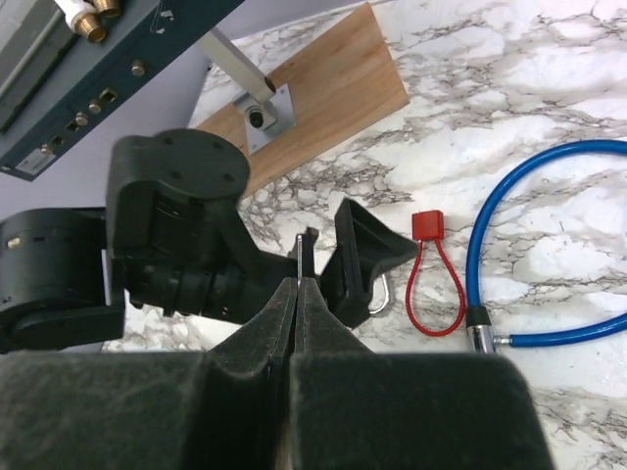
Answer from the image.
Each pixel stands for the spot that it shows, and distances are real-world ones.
Between the point at [288, 116] and the point at [183, 107], the distance is 0.367 m.
The direct distance between the point at [226, 330] and the point at [556, 141] works out to 0.491 m.
From the camera's viewpoint, the closer of the point at [360, 351] and the point at [556, 141] is the point at [360, 351].
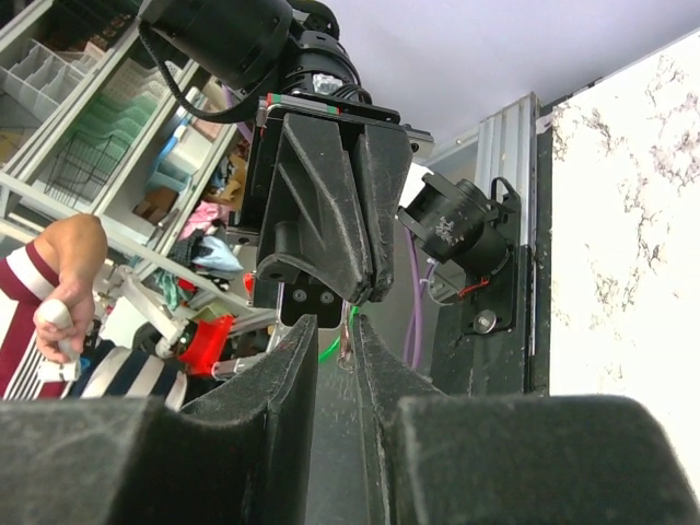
Between the point at [194, 305] and the point at [73, 163], the distance is 0.847 m.
The direct distance between the point at [126, 228] and the point at [234, 295] works out to 0.691 m.
From the camera's viewpoint, the closer of the point at [126, 228] and the point at [679, 140] is the point at [679, 140].
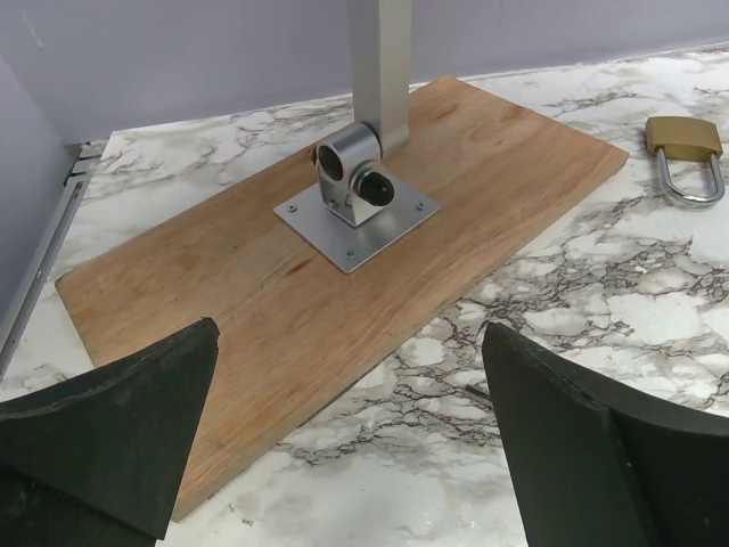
Between the point at [507, 476] and the point at [522, 298], the distance is 0.125 m.
The direct distance between the point at [80, 132] and the point at [576, 423] works out to 0.607 m.
From the camera's viewpoint, the closer of the point at [522, 298] and the point at [419, 52] is the point at [522, 298].
